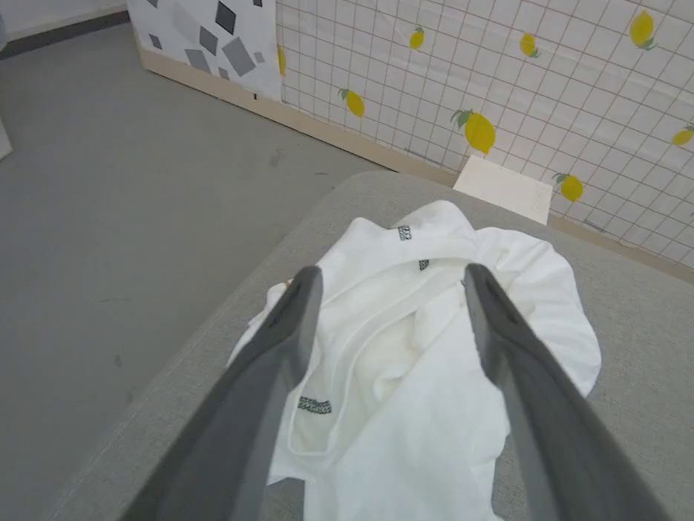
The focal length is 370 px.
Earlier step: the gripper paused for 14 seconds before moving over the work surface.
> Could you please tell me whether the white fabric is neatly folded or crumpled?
The white fabric is crumpled in a loose heap.
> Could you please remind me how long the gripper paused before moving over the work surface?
The gripper paused for 14 seconds.
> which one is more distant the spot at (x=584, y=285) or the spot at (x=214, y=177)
the spot at (x=214, y=177)
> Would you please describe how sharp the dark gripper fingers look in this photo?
The dark gripper fingers look blurry and out of focus.
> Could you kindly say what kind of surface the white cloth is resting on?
On a grey surface
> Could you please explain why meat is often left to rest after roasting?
Resting lets the juices redistribute, so the meat stays moister when it is sliced.
